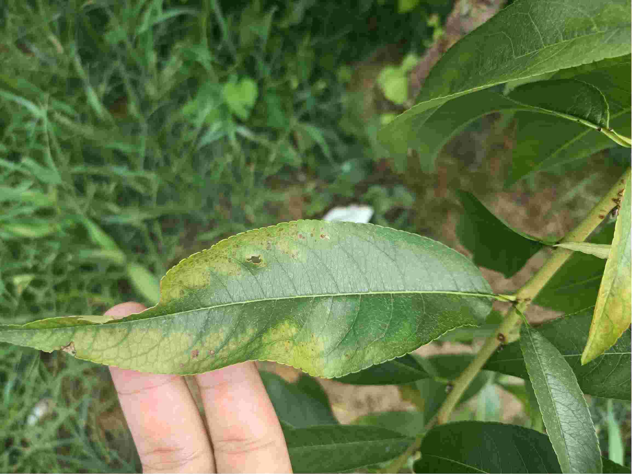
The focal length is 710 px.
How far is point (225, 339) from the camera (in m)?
0.179
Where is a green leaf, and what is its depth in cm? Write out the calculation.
Position in the image: (571, 347)
Opposite edges: (496, 352), (630, 367)
Size in pixels = sqrt((630 - 496)^2 + (367 - 352)^2) = 135 px
Physical size: about 3.6 cm
Distance from the camera = focal length * physical size / size in pixels = 710 * 3.6 / 135 = 18.9 cm
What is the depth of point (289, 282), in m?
0.183
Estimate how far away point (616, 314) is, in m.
0.159
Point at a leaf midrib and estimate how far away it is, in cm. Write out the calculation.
Position in the image: (258, 301)
Opposite edges: (15, 328), (493, 294)
Size in pixels = sqrt((493 - 15)^2 + (328 - 294)^2) = 479 px
Physical size: about 12.6 cm
Distance from the camera = focal length * physical size / size in pixels = 710 * 12.6 / 479 = 18.7 cm
